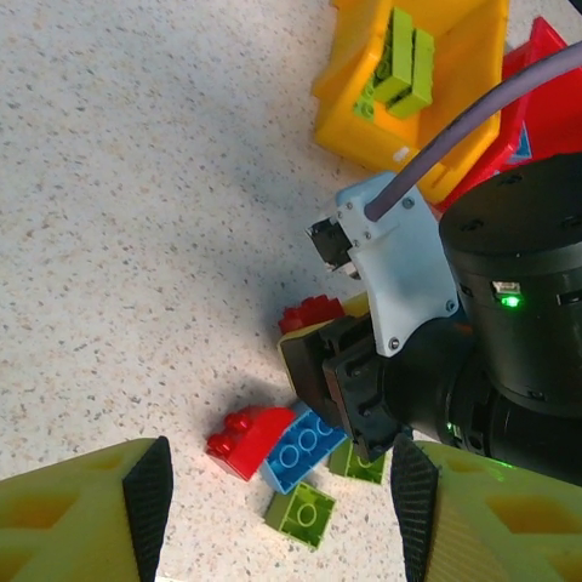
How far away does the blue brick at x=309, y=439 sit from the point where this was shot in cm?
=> Close to 29.9 centimeters.
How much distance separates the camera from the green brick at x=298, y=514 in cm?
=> I'd estimate 28.5 centimeters.
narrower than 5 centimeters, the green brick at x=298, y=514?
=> yes
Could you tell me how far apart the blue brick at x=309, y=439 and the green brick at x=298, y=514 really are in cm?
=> The distance is about 4.4 centimeters.
